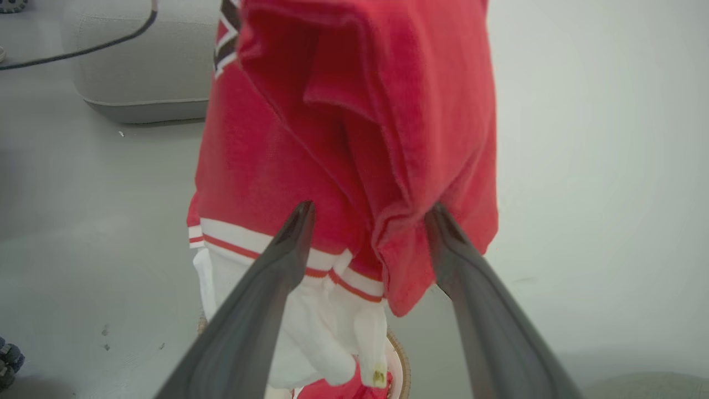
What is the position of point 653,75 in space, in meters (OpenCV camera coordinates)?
(0.406, -0.166, 0.348)

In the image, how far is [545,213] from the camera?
19.20 inches

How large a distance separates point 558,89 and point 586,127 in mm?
77

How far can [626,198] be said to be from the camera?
39.5cm

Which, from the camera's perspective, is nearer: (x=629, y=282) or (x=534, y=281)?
(x=629, y=282)

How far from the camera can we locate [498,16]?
1.608 ft

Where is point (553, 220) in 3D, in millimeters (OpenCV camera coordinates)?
(354, 42, 480)

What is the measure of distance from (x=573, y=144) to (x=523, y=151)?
0.255 ft

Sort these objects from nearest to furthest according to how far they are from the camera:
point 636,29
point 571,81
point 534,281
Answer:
point 636,29, point 571,81, point 534,281

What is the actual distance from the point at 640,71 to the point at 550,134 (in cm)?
13.8

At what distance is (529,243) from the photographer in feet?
1.705

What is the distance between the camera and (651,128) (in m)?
0.360

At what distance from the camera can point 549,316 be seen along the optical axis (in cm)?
51.0

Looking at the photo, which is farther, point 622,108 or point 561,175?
point 561,175

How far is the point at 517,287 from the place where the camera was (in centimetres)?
55.0

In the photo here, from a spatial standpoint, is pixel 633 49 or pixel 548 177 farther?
pixel 548 177

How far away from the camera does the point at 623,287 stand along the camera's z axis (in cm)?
41.3

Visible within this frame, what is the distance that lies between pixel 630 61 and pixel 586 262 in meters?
0.314

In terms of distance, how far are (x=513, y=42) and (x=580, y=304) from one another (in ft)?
1.569

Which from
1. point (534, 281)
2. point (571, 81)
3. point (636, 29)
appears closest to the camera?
point (636, 29)

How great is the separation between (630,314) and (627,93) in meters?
0.340

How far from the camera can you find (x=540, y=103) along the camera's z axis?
46.4cm

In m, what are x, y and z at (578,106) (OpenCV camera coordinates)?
(0.355, -0.144, 0.424)
